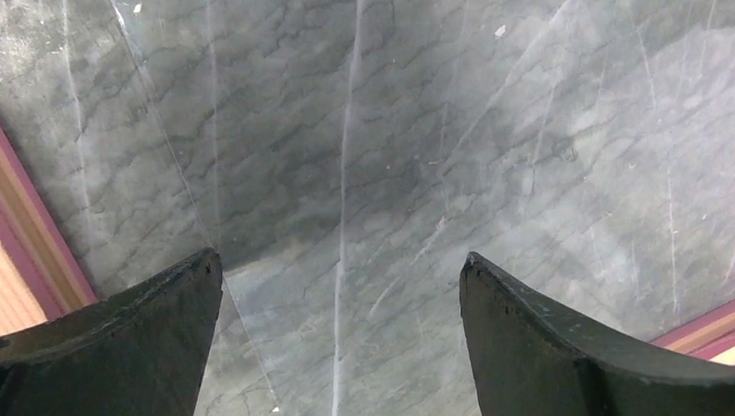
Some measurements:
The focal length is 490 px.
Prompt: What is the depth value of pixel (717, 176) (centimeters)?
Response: 22.4 centimeters

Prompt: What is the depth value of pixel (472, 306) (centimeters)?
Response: 13.5 centimeters

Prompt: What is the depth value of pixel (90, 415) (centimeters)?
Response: 7.7 centimeters

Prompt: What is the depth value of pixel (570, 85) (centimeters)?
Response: 17.5 centimeters

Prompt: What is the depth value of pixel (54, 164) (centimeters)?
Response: 12.5 centimeters

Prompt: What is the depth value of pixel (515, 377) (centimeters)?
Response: 9.7 centimeters

